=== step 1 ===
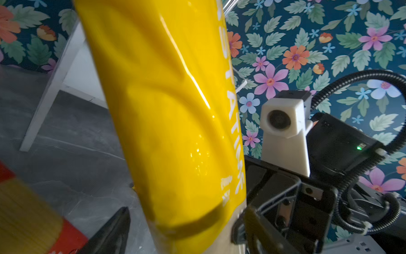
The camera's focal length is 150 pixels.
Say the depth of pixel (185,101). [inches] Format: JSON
{"value_in": 2.5}
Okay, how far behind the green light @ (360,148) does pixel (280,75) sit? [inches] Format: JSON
{"value_in": 19.0}
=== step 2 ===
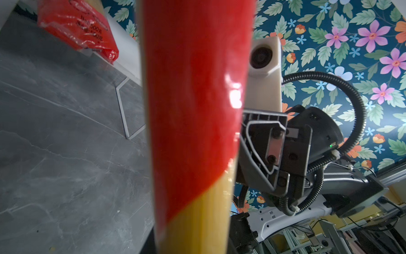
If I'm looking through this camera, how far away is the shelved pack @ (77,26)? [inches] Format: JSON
{"value_in": 6.2}
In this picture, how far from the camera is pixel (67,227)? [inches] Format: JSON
{"value_in": 7.8}
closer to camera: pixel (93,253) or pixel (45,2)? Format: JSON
{"value": "pixel (45,2)"}
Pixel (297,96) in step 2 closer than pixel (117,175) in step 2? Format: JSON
{"value": false}
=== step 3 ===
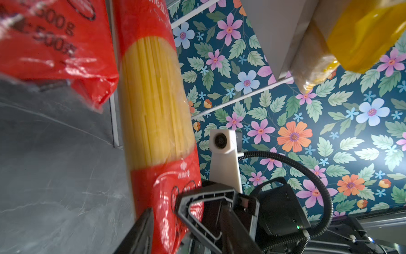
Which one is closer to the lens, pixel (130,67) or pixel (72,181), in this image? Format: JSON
{"value": "pixel (130,67)"}
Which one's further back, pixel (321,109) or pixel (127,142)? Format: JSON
{"value": "pixel (321,109)"}
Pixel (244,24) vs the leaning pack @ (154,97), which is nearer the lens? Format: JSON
{"value": "leaning pack @ (154,97)"}
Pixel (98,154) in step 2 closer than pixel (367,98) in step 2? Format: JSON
{"value": true}
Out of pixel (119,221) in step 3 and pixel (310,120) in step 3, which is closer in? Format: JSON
{"value": "pixel (119,221) in step 3"}
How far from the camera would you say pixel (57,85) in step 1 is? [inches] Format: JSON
{"value_in": 7.8}
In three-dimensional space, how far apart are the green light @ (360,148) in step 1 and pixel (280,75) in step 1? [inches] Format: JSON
{"value_in": 21.7}
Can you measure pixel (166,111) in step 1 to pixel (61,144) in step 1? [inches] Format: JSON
{"value_in": 15.1}
